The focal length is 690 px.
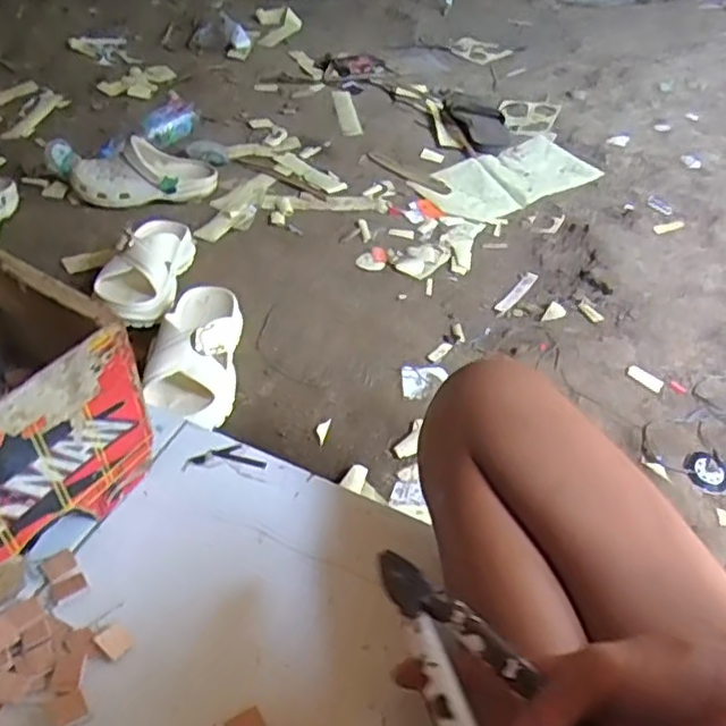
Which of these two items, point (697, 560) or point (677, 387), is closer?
point (697, 560)

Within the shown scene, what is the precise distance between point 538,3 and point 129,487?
2053mm

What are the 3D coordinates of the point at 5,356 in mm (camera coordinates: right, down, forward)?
(-321, -6, 620)

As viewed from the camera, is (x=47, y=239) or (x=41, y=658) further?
(x=47, y=239)

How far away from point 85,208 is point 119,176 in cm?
7.8

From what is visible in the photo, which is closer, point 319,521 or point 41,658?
point 41,658

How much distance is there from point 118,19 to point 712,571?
1.935m

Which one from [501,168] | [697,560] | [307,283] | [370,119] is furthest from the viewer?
[370,119]

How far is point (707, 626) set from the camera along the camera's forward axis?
426 millimetres

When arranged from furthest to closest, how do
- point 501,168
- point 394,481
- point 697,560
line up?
point 501,168 → point 394,481 → point 697,560

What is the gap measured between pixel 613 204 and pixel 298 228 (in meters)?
0.546

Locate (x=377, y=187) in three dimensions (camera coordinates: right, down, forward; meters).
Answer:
(0.026, -0.323, 1.274)

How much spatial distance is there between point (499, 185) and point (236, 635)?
3.269 feet

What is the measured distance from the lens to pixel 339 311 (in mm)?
1006

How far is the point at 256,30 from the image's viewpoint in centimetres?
177.8

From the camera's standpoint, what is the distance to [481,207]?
1.238 metres

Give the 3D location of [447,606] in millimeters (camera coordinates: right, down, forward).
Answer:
(49, 142, 403)

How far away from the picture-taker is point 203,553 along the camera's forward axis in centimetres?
56.8

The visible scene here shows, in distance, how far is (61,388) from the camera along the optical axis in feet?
1.575

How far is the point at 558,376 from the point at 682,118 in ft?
2.794

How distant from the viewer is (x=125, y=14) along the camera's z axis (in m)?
1.836

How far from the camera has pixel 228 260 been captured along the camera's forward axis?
42.61 inches

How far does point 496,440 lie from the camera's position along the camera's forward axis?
49.9 cm
